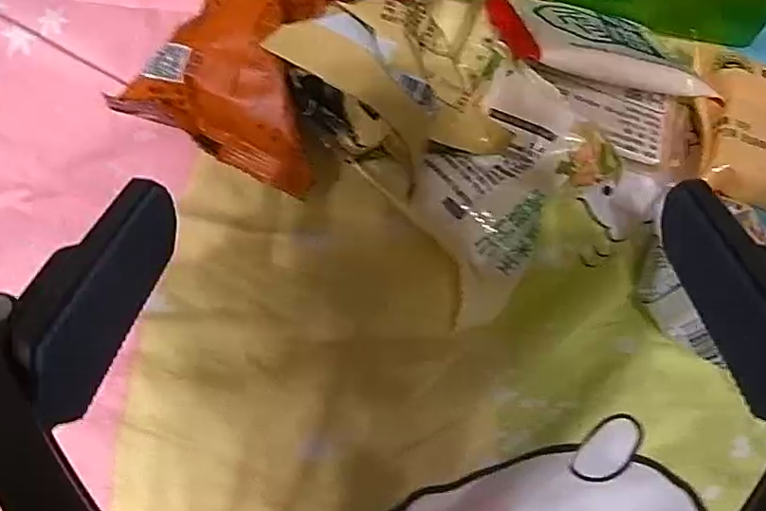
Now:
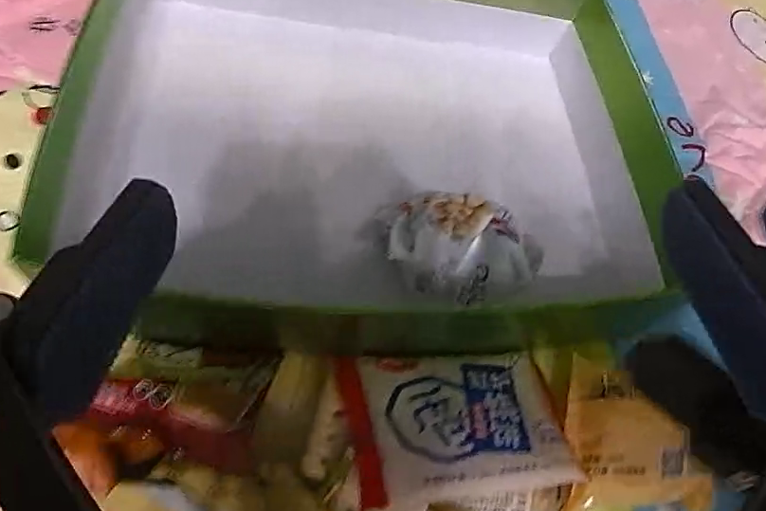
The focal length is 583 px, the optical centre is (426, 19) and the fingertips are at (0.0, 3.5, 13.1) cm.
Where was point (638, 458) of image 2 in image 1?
[763, 133]
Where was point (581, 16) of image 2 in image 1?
out of view
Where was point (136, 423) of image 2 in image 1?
out of view
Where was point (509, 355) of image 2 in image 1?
[636, 23]
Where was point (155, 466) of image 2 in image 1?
[324, 2]
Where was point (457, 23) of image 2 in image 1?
out of view
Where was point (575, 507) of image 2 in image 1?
[705, 169]
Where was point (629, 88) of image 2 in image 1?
out of view
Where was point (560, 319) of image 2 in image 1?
out of view
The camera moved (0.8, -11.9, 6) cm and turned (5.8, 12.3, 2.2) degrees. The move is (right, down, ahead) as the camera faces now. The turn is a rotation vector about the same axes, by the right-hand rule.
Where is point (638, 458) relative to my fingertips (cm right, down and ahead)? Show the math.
Same point in image 1: (763, 133)
Lens distortion: too large to triangulate
Depth ~ 17.9 cm
Right of the camera ~ 8.8 cm
Down from the camera ~ 18.3 cm
From the fingertips = (right, down, depth) - fingertips = (8.8, 18.3, 17.9) - (0.0, 3.5, 13.1) = (8.8, 14.8, 4.8) cm
Between the fingers? no
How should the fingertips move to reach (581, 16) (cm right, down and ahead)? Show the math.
Same point in image 1: out of view, so can't triangulate
Depth ~ 35.3 cm
Right of the camera ~ 9.6 cm
Down from the camera ~ -0.2 cm
From the fingertips = (right, down, depth) - fingertips = (9.6, -0.2, 35.3) - (0.0, 3.5, 13.1) = (9.6, -3.7, 22.2) cm
Between the fingers? no
